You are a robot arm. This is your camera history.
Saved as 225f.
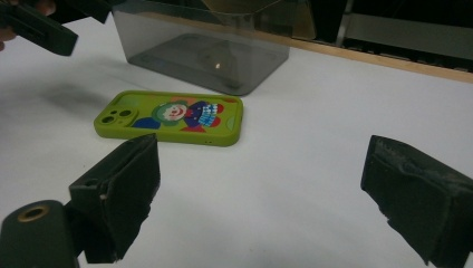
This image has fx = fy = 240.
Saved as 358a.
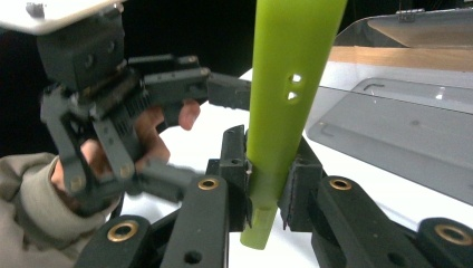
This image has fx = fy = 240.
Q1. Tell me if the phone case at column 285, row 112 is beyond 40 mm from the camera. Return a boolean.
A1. true

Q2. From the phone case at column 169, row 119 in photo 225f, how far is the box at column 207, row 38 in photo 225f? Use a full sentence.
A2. The distance of the phone case at column 169, row 119 in photo 225f from the box at column 207, row 38 in photo 225f is about 102 mm.

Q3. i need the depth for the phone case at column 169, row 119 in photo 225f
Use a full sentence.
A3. The phone case at column 169, row 119 in photo 225f has a depth from the camera of 257 mm.

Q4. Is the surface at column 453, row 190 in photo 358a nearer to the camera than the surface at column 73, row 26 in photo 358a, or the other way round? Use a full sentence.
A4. Checking the surface at column 73, row 26 in photo 358a against the surface at column 453, row 190 in photo 358a, the one with less depth is the surface at column 73, row 26 in photo 358a.

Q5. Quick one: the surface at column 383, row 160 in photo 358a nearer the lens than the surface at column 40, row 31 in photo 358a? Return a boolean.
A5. false

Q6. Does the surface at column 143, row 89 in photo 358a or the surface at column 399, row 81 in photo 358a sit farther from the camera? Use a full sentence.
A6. Of the surface at column 143, row 89 in photo 358a and the surface at column 399, row 81 in photo 358a, the one with the larger depth is the surface at column 399, row 81 in photo 358a.

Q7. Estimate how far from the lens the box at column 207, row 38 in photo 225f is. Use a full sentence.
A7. In camera coordinates, the box at column 207, row 38 in photo 225f has a depth of 278 mm.

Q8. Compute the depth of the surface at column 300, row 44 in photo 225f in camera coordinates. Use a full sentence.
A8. Relative to the camera, the surface at column 300, row 44 in photo 225f sits at a depth of 426 mm.

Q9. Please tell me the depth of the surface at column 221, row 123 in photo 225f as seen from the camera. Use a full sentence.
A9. The camera sees the surface at column 221, row 123 in photo 225f at a depth of 252 mm.

